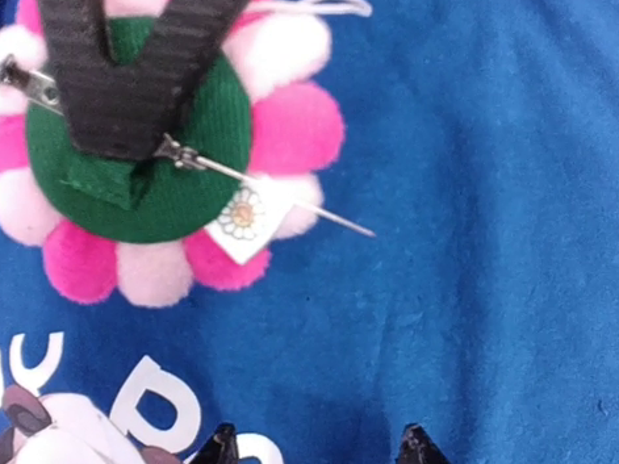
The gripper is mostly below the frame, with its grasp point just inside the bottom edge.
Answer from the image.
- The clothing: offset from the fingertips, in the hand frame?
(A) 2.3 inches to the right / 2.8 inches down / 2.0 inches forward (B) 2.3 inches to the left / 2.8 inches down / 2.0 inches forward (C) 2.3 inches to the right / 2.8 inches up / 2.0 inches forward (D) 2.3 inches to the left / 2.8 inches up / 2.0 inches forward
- C
